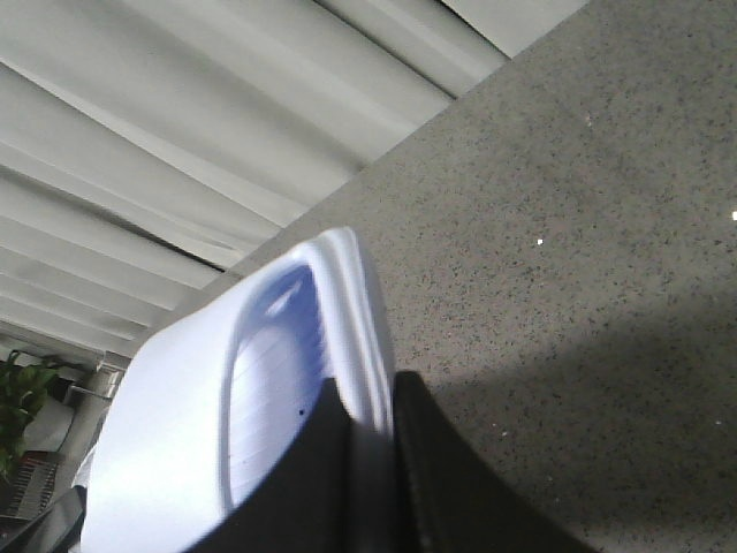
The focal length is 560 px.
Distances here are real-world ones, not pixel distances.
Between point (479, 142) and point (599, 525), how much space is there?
13.68 inches

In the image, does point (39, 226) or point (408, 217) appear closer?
point (408, 217)

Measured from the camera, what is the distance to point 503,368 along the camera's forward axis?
0.39 metres

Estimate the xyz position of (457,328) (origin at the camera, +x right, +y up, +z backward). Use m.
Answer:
(0.067, -0.051, -0.443)

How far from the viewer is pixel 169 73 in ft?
2.12

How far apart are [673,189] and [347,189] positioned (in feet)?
1.51

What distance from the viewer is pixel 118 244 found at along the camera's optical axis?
3.303 ft

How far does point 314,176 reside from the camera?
0.76 meters

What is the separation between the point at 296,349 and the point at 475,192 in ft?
1.21

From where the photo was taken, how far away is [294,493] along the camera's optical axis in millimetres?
73

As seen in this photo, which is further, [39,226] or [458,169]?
[39,226]

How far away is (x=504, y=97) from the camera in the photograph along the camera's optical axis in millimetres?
533

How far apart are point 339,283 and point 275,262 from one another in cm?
3.5

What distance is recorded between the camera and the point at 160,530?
0.436 feet

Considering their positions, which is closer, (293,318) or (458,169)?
(293,318)

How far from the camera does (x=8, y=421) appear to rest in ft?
4.96

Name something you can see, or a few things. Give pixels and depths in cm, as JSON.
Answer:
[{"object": "green plant", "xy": [17, 403], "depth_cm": 152.6}, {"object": "pale blue slipper", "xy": [174, 415], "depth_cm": 14.5}]

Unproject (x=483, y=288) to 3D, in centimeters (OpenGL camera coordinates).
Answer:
(8.6, -1.9, -43.9)
